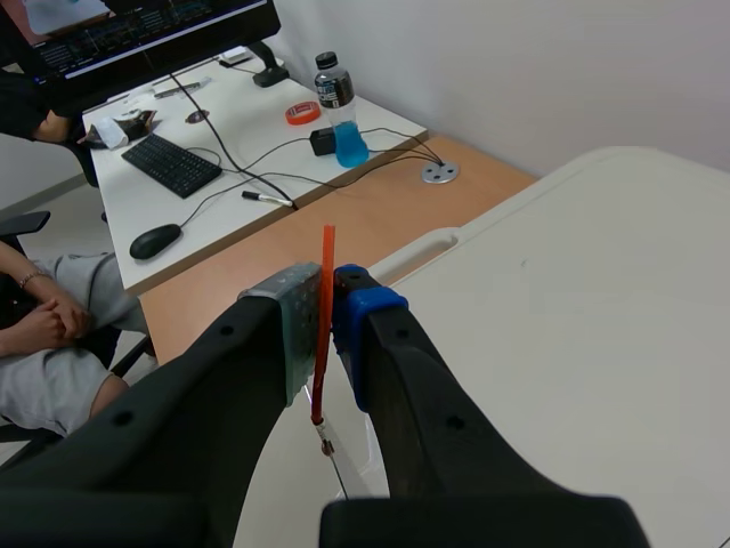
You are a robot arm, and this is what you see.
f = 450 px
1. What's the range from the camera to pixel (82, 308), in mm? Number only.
1095
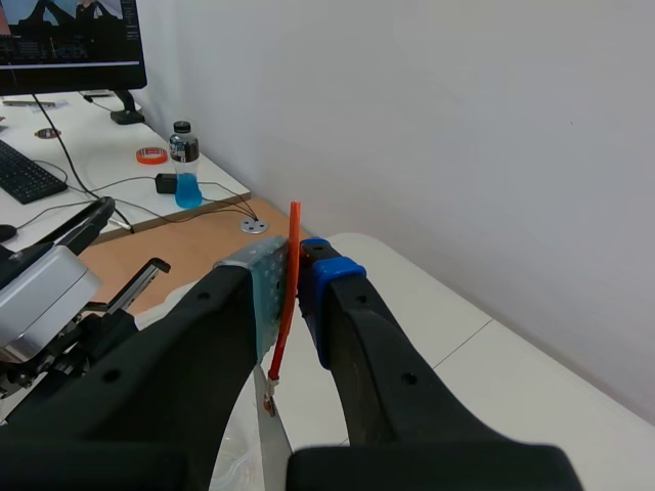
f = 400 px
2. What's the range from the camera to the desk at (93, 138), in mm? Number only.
1327
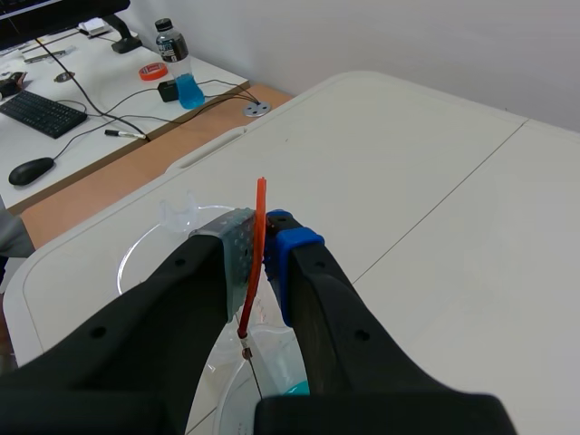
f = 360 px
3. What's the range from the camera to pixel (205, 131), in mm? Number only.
908
